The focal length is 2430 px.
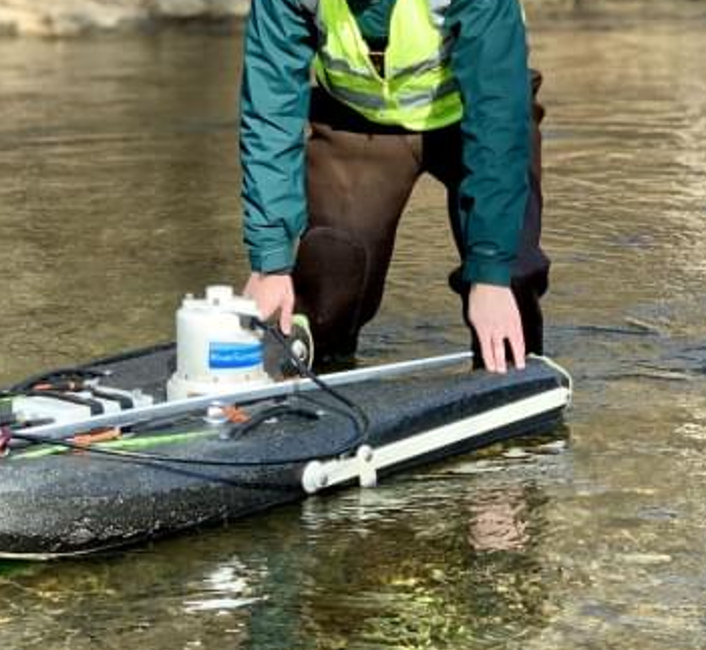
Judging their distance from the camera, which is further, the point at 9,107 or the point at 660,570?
the point at 9,107

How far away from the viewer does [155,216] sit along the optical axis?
9696 mm

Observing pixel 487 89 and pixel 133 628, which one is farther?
pixel 487 89

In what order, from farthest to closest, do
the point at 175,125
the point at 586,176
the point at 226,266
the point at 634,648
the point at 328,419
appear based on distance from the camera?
the point at 175,125
the point at 586,176
the point at 226,266
the point at 328,419
the point at 634,648

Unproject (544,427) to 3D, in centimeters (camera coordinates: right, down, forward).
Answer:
(46, 25, 593)

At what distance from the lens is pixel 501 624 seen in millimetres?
4476

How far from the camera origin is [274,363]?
5646 mm

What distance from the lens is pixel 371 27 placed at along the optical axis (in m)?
5.68

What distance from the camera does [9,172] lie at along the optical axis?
1116 cm

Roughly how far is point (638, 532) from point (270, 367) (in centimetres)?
102

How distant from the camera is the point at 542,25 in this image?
21166mm

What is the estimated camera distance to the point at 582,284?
8026 mm

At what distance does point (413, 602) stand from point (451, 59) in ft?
5.31

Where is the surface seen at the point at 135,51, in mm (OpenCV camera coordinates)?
(-1646, -2073, 18372)

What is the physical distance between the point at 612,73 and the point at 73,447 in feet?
38.1

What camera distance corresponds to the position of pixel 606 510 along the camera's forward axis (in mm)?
5229

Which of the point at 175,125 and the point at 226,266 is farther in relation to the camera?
the point at 175,125

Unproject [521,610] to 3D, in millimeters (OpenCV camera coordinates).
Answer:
(315, 532, 4559)

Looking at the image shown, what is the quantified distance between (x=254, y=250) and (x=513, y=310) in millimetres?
627

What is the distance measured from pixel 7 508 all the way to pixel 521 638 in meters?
1.04

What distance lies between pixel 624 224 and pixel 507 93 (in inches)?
150

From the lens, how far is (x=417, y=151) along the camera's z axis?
6.17 m

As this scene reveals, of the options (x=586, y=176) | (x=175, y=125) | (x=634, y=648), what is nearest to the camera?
(x=634, y=648)
